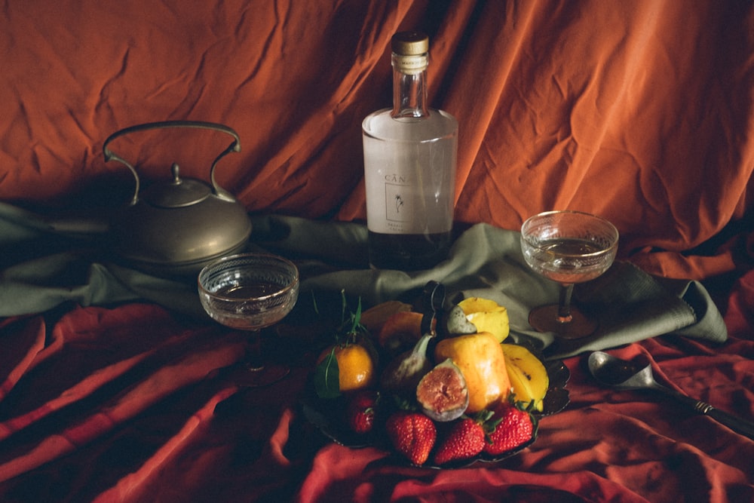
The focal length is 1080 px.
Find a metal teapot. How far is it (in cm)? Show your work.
Pixel: (178, 214)
Edges: (142, 268), (234, 131)
Span in pixels = √((234 − 142)² + (268 − 131)²) = 165 px
True span ≈ 16.5 cm
Depth = focal length × true span / span in pixels = 1080 × 16.5 / 165 = 108.0 cm
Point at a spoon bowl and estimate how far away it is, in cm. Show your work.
Pixel: (620, 372)
Edges: (588, 363), (660, 384)
Span in pixels = √((660 − 588)² + (384 − 363)²) = 75 px
True span ≈ 6.9 cm
Depth = focal length × true span / span in pixels = 1080 × 6.9 / 75 = 99.4 cm
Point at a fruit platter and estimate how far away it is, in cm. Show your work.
Pixel: (433, 383)
Edges: (311, 378), (564, 387)
Span in pixels = √((564 − 311)² + (387 − 378)²) = 253 px
True span ≈ 21.6 cm
Depth = focal length × true span / span in pixels = 1080 × 21.6 / 253 = 92.2 cm
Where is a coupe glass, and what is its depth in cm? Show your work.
Pixel: (250, 305)
Edges: (243, 253), (262, 384)
Span in pixels = √((262 − 243)² + (384 − 253)²) = 132 px
True span ≈ 12.5 cm
Depth = focal length × true span / span in pixels = 1080 × 12.5 / 132 = 102.3 cm
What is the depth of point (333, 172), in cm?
118.3
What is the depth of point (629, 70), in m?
1.073
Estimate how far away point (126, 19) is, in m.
1.088
